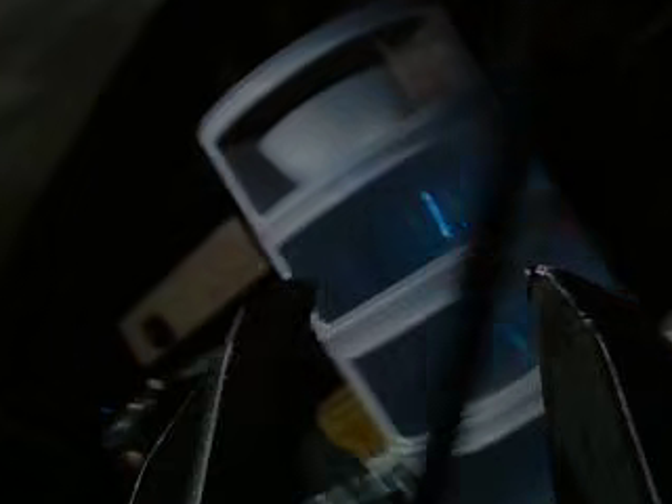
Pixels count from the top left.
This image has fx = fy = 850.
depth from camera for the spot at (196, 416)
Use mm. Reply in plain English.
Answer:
Somewhere near 79 mm.
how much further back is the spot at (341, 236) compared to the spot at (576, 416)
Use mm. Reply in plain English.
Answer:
The spot at (341, 236) is 553 mm farther back.
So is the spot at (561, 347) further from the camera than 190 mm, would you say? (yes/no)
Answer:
No
